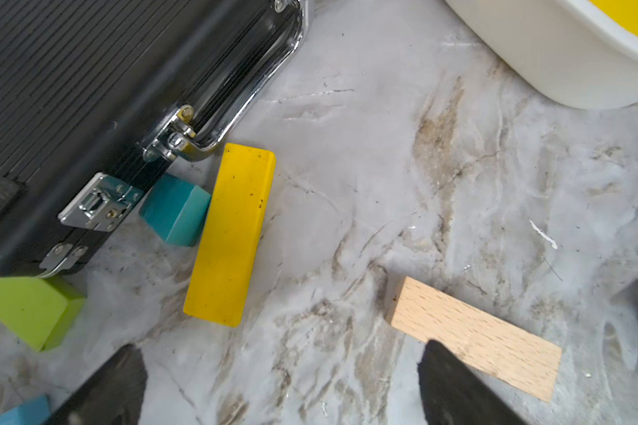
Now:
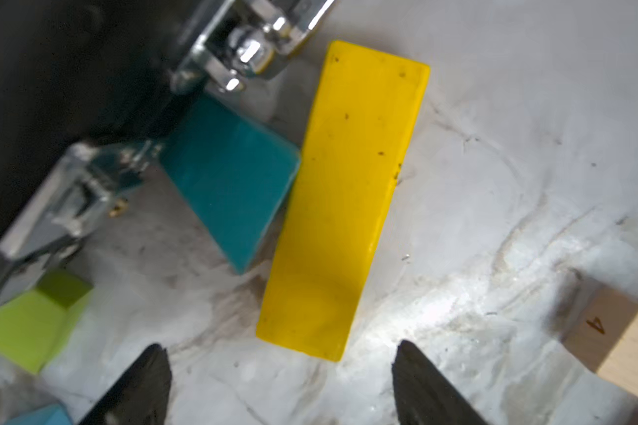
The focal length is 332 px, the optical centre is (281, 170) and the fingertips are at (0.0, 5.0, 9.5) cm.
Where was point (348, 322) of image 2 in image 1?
[242, 298]
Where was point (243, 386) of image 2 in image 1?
[177, 370]
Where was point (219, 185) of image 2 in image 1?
[165, 210]
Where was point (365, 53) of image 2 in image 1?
[241, 147]
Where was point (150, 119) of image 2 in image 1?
[133, 174]
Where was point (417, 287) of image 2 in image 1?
[288, 284]
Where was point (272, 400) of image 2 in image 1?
[197, 381]
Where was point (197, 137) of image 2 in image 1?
[158, 193]
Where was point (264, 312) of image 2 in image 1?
[189, 294]
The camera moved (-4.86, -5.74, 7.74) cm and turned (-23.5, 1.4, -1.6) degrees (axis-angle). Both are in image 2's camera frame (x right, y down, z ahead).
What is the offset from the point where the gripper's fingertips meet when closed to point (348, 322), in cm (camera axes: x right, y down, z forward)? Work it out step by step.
In image 1: (242, 298)
Lens distortion: small
Corrected for the turn = (242, 298) rotated by (23.5, -1.4, 1.6) degrees = (235, 155)
Disparity in y = 155 − 322 = -167 px
Pixels from centre = 155 − 170 = -15 px
Depth = (focal length × move down − pixels from centre × move ahead) / disparity = (332 × (-5.74) − (-15) × 7.74) / (-167) = (-1905.68 − (-116.1)) / (-167) = -1789.58 / (-167) = 10.7 cm
Right of the camera ≈ 2.2 cm
Down from the camera ≈ 4.6 cm
From the fingertips = (right, down, depth) − fingertips = (2.2, 4.6, 10.7) − (0.0, 5.0, 9.5) = (2.2, -0.4, 1.2) cm
Between the fingers? maybe
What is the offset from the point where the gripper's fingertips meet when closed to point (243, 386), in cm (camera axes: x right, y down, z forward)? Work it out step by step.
In image 1: (177, 370)
Lens distortion: small
Corrected for the turn = (177, 370) rotated by (23.5, -1.4, 1.6) degrees = (180, 212)
Disparity in y = 212 − 386 = -174 px
Pixels from centre = 212 − 170 = 42 px
Depth = (focal length × move down − pixels from centre × move ahead) / disparity = (332 × (-5.74) − 42 × 7.74) / (-174) = (-1905.68 − 325.08) / (-174) = -2230.76 / (-174) = 12.8 cm
Right of the camera ≈ -1.5 cm
Down from the camera ≈ 7.7 cm
From the fingertips = (right, down, depth) − fingertips = (-1.5, 7.7, 12.8) − (0.0, 5.0, 9.5) = (-1.5, 2.7, 3.3) cm
Between the fingers? no
